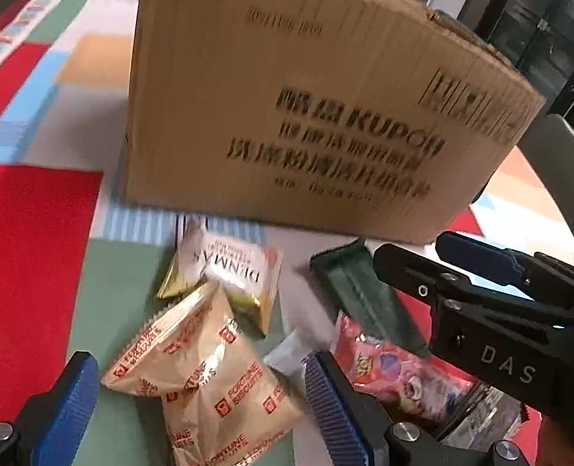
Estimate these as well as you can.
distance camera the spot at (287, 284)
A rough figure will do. 221 mm
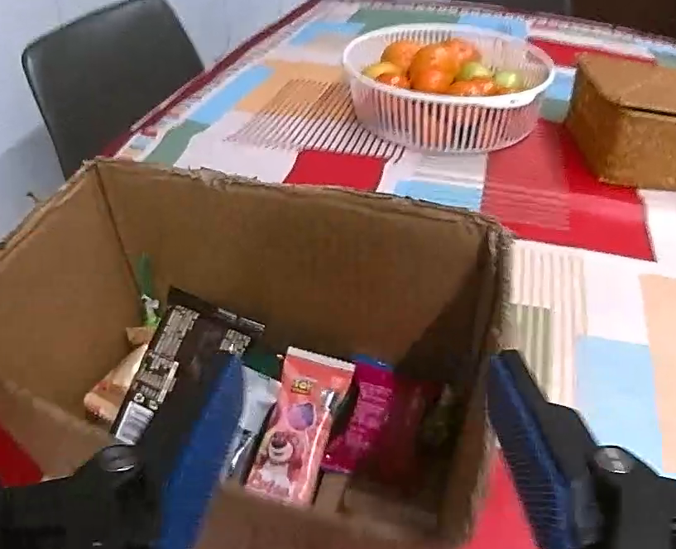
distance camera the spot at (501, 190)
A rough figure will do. 483 mm
